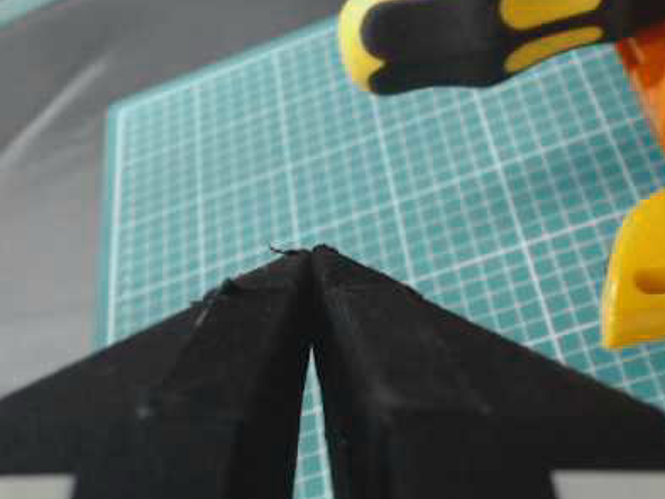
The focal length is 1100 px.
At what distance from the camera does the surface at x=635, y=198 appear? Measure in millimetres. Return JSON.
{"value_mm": 454}
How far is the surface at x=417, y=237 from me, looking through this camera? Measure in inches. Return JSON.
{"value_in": 19.0}
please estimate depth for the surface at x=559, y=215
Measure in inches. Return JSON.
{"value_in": 18.2}
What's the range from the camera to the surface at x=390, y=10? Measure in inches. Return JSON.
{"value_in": 10.4}
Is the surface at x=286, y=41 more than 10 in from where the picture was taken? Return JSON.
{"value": true}
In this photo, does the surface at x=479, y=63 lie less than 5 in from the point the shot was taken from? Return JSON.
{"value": false}
